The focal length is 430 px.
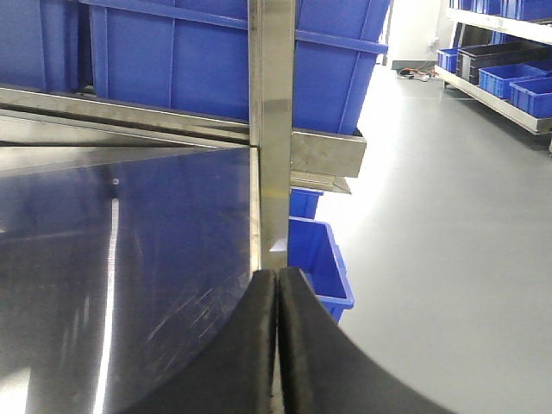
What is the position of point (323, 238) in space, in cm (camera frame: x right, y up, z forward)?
(13.9, -13.2, 125.2)

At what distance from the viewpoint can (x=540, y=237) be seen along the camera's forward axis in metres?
1.930

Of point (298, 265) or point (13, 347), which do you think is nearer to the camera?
point (13, 347)

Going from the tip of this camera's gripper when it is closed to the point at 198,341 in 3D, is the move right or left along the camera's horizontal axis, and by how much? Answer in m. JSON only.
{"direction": "left", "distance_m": 0.055}

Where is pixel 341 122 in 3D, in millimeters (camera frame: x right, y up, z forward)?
(113, 125, 746)

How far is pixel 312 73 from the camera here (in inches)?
27.85

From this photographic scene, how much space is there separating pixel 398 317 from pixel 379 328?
0.293 feet

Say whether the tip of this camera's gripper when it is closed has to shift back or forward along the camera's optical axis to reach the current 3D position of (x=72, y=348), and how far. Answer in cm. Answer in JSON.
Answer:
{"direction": "forward", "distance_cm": 17.2}

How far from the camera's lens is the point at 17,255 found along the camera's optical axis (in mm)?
386

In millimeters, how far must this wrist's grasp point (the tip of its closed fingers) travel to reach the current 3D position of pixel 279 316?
19

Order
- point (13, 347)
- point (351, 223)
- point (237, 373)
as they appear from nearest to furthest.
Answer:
point (237, 373), point (13, 347), point (351, 223)

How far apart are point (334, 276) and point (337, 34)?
0.665 m

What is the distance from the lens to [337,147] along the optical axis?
2.365ft

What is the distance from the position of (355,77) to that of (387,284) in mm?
1081

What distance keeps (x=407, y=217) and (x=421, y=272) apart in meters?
0.436

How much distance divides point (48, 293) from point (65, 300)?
1.8cm

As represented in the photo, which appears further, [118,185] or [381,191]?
[381,191]

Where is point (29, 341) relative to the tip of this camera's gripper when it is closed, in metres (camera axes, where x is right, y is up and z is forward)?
(-0.169, -0.071, 0.175)

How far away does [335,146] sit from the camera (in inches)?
28.34

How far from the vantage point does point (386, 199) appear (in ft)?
7.300

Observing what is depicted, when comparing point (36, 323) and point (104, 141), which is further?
point (104, 141)

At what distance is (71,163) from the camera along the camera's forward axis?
22.94 inches

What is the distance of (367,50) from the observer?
0.683 m

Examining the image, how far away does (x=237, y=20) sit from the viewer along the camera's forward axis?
25.55 inches

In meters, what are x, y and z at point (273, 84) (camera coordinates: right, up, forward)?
(-0.004, 0.156, 0.613)

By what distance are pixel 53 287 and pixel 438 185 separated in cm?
232.8

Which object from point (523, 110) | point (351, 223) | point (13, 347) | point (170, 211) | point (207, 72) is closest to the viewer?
point (13, 347)
